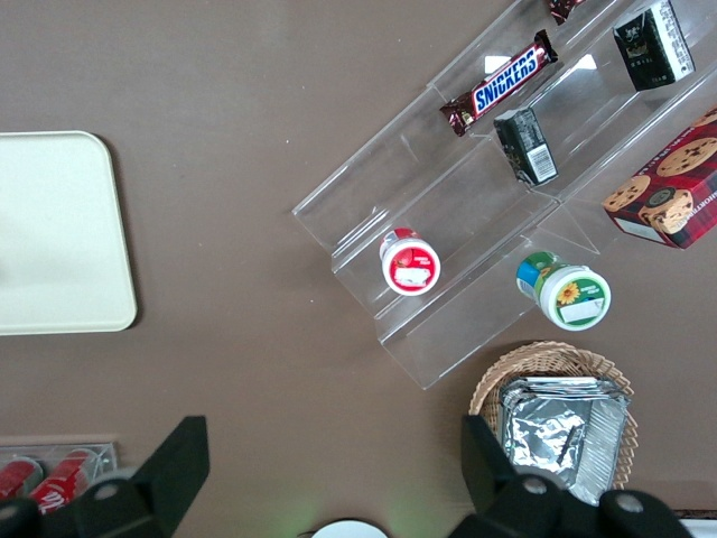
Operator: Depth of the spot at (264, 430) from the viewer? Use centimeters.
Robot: It's about 65.6 cm away.
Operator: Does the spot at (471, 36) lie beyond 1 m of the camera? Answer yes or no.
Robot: No
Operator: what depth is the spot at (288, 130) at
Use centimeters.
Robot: Maybe 54.4 cm.
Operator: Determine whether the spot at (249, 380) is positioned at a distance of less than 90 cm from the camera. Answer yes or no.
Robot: Yes
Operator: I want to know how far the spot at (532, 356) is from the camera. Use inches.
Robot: It's roughly 24.3 in from the lens.
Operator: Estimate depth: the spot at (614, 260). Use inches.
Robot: I'd estimate 23.8 in.
